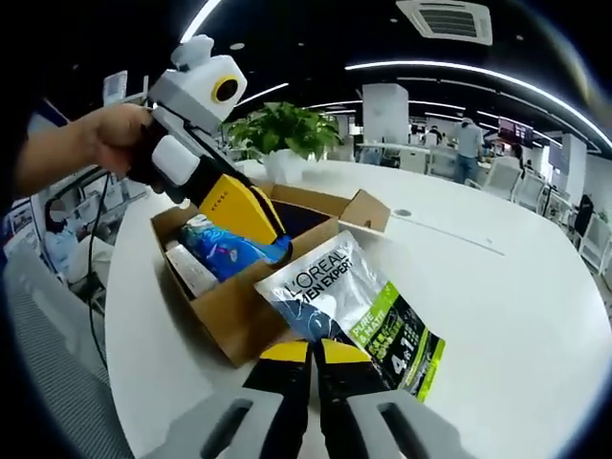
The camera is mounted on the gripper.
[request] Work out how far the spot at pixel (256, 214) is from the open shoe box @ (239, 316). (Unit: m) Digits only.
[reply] 0.079
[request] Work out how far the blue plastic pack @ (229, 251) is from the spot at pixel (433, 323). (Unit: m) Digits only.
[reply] 0.248
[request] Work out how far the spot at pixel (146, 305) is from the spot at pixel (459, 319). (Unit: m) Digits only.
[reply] 0.414
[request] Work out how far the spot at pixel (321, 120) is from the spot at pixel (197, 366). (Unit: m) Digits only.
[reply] 0.742
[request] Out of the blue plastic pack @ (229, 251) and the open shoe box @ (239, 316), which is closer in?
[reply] open shoe box
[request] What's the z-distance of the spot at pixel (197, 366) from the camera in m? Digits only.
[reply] 0.147
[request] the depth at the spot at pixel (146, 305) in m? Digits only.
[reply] 0.212
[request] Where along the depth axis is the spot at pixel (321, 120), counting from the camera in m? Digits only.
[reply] 0.615
